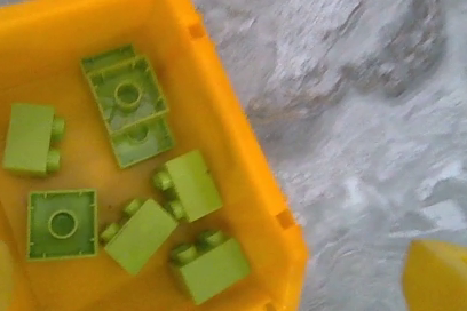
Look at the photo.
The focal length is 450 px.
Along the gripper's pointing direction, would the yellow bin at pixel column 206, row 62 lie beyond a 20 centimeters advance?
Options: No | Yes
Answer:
No
